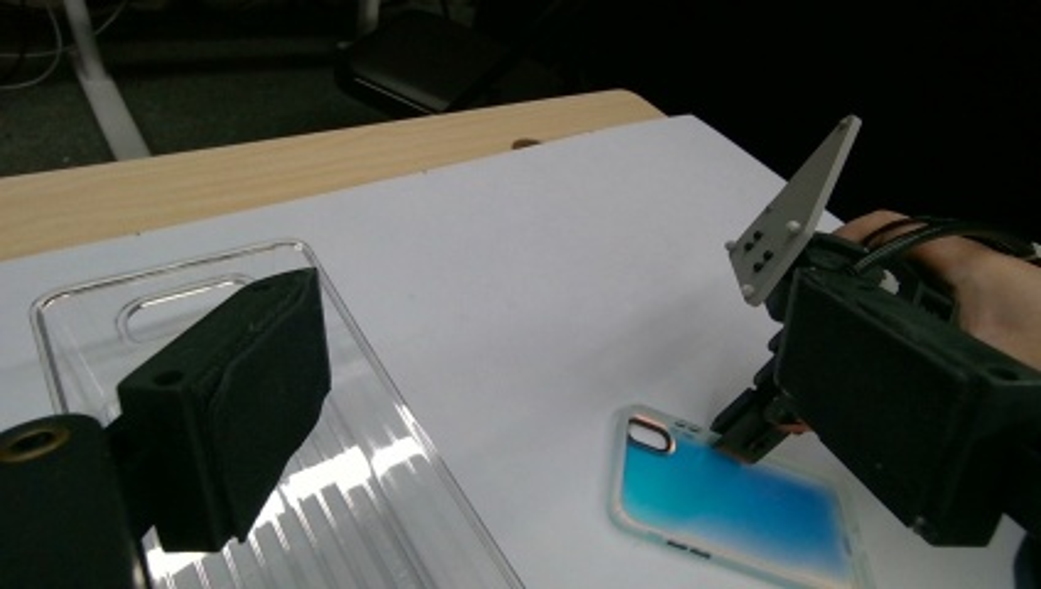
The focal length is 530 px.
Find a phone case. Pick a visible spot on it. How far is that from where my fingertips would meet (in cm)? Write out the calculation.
Where the fingertips would meet: at (568, 324), depth: about 11.2 cm
Phone case: at (752, 516), depth: about 29.4 cm
Forward = object depth - fingertip depth = 29.4 - 11.2 = 18.2 cm
Right of the fingertips: about 12.0 cm
Down from the fingertips: about 11.8 cm
Straight-line distance = sqrt(forward^2 + right^2 + down^2) = sqrt(18.2^2 + 12.0^2 + 11.8^2) = 24.8 cm
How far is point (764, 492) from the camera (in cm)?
30.7
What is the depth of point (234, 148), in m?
0.407
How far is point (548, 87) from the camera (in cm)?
110.0
